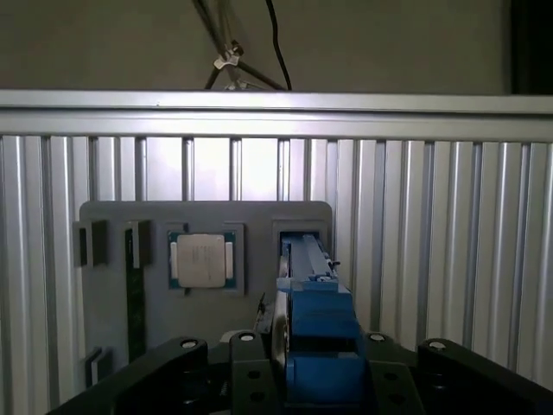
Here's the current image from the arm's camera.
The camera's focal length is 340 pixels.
Checking: how far is the spot at pixel (x=525, y=111) from the spot at pixel (x=135, y=194)? I need it in inches. Number only.
12.9

Looking at this photo, what's the depth of the spot at pixel (x=146, y=179)? I need it in inches. Number only.
11.0

How much distance separates the camera from the spot at pixel (x=215, y=65)? I need it in inches. Number only.
29.3

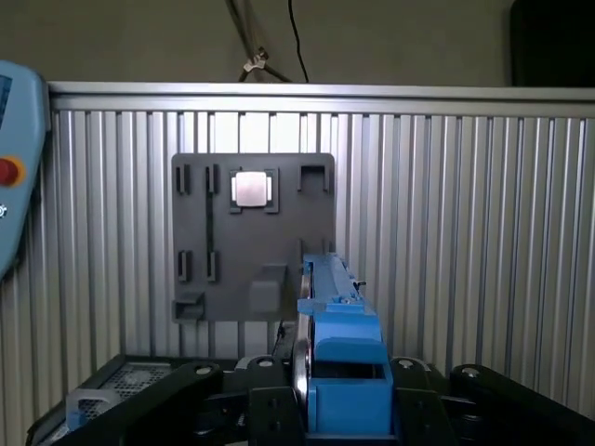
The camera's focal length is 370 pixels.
Checking: how far is the spot at pixel (x=204, y=75) from the spot at pixel (x=243, y=130)? I need it in inches. Number only.
35.3

Looking at this photo, what's the depth of the spot at pixel (x=175, y=49)? I need it in inches. Number only.
48.5

How much distance separates the camera from the spot at pixel (x=551, y=145)? I need it in inches. Number only.
18.5

